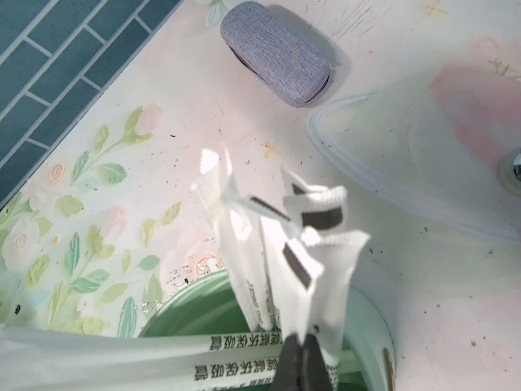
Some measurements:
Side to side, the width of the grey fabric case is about 0.057m.
